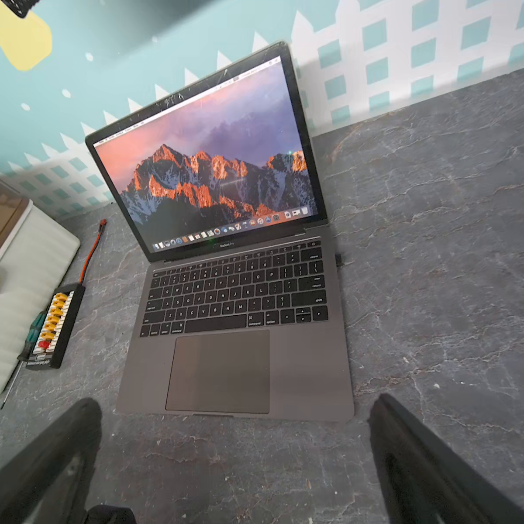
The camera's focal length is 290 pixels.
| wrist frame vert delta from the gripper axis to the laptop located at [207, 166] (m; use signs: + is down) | -0.009 |
